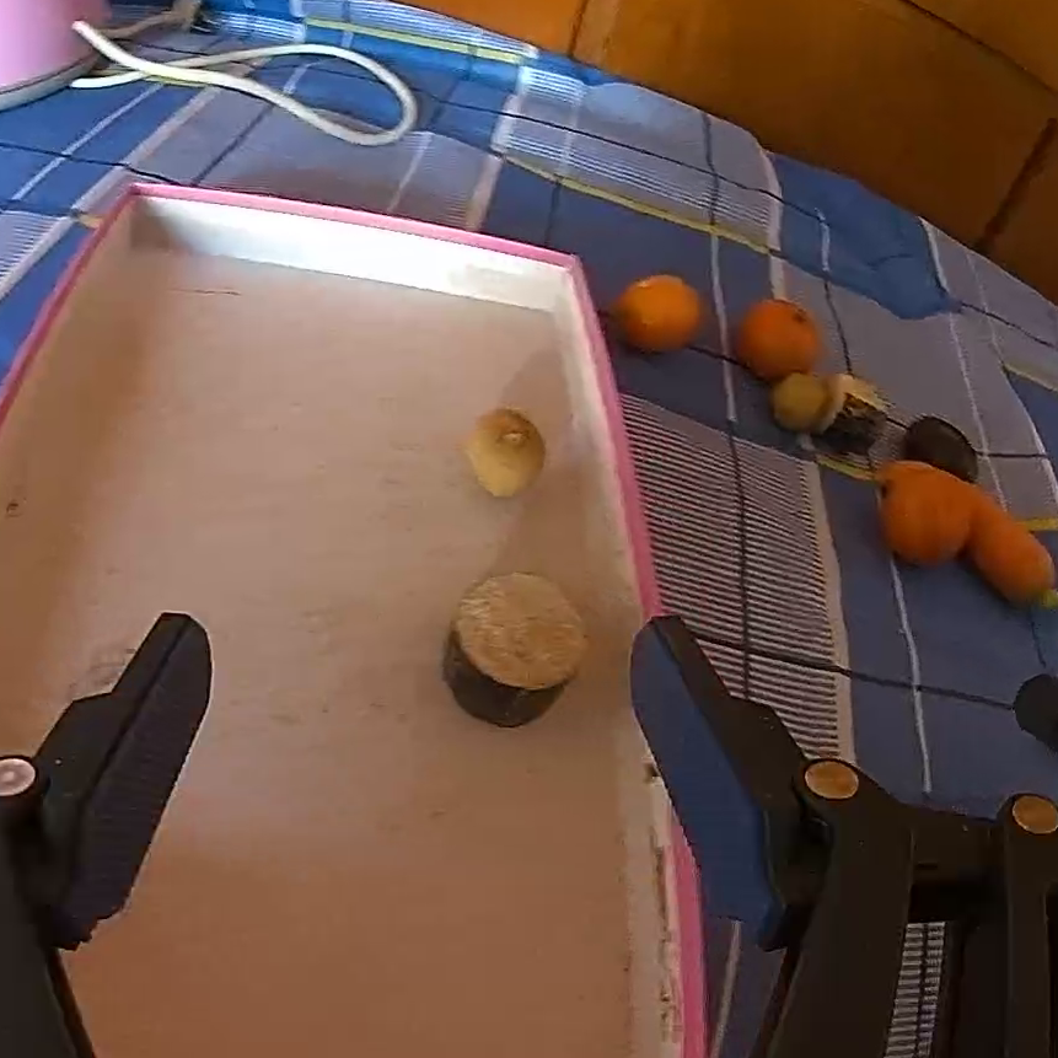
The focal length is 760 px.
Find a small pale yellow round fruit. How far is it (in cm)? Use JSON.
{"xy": [504, 446], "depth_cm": 23.3}
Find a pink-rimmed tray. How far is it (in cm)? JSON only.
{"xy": [402, 929], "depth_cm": 15.2}
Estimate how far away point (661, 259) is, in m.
0.378
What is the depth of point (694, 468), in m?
0.279
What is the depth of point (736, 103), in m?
0.494
